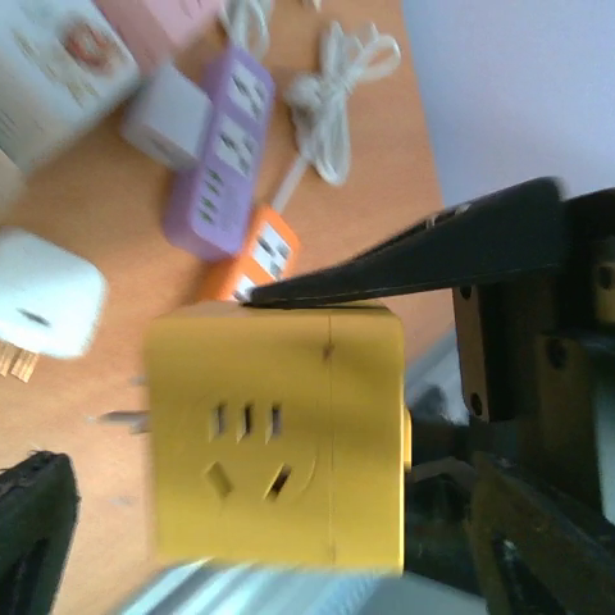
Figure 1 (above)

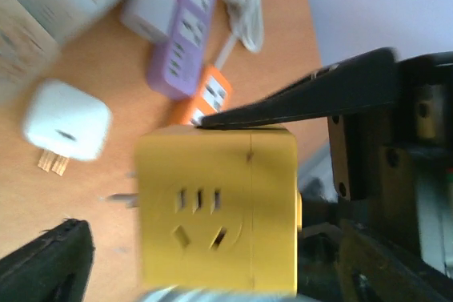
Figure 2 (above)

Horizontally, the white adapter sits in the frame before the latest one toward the left.
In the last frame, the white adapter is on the left.
